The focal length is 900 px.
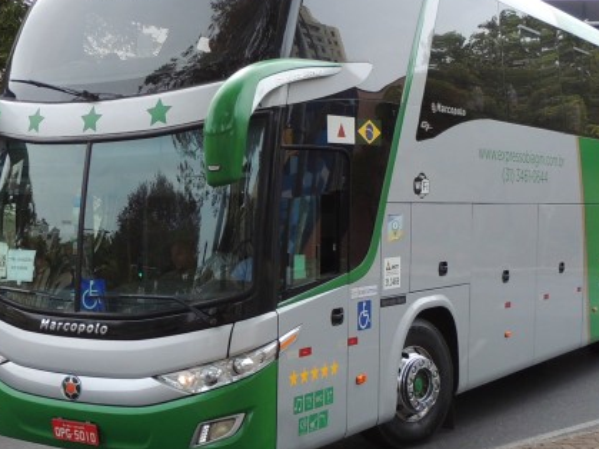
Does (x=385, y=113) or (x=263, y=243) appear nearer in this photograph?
(x=263, y=243)

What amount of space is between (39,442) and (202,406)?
1263 mm

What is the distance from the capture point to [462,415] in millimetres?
8989

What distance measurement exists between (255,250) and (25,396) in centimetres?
184

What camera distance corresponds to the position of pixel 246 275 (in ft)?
18.3

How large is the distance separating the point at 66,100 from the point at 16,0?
8.62 metres

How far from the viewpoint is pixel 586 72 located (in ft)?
35.7

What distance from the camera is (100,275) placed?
579 centimetres

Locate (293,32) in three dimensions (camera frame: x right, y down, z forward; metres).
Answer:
(-0.04, -1.27, 5.95)

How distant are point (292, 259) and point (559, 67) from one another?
18.0 ft

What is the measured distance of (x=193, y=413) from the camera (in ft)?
17.9

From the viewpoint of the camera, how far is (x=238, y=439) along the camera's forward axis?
554cm

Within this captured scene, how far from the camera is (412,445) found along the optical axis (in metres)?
7.59

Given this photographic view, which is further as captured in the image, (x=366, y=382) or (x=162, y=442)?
(x=366, y=382)

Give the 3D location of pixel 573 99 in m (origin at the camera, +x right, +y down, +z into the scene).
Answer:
(3.10, -1.42, 10.34)

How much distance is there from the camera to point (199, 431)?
18.0 ft

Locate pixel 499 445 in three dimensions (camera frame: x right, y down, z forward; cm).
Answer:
(168, 186, 781)

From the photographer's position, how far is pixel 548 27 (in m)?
9.93

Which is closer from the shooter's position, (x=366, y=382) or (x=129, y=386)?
(x=129, y=386)

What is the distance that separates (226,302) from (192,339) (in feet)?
1.00

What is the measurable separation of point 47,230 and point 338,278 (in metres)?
2.00
